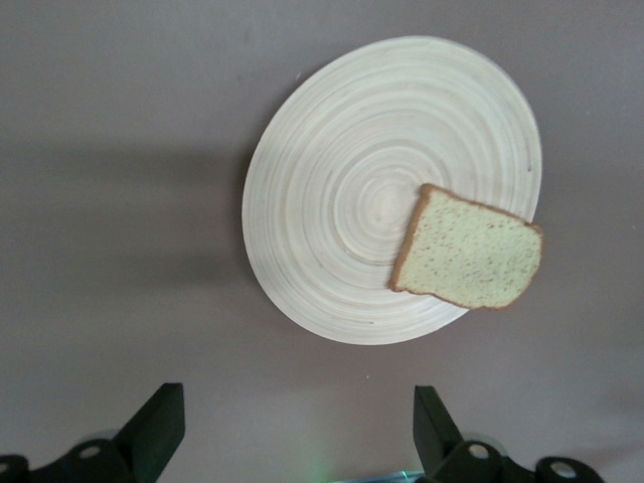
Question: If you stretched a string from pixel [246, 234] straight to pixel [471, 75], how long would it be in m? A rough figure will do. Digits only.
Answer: 0.24

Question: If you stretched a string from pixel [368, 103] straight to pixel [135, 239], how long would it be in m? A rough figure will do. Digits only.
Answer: 0.24

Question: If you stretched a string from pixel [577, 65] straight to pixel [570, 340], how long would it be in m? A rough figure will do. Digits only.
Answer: 0.38

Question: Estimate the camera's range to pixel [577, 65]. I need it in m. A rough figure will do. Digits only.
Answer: 0.39

